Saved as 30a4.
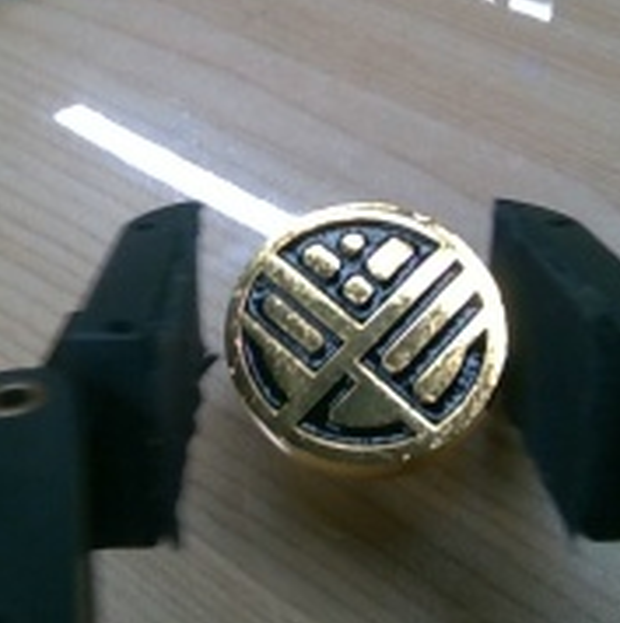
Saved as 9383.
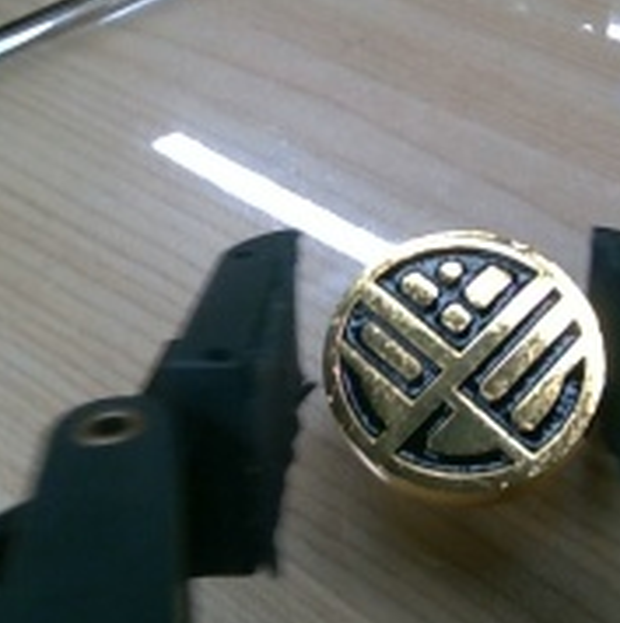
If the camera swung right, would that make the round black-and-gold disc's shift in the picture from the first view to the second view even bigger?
no
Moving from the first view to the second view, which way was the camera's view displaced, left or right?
left
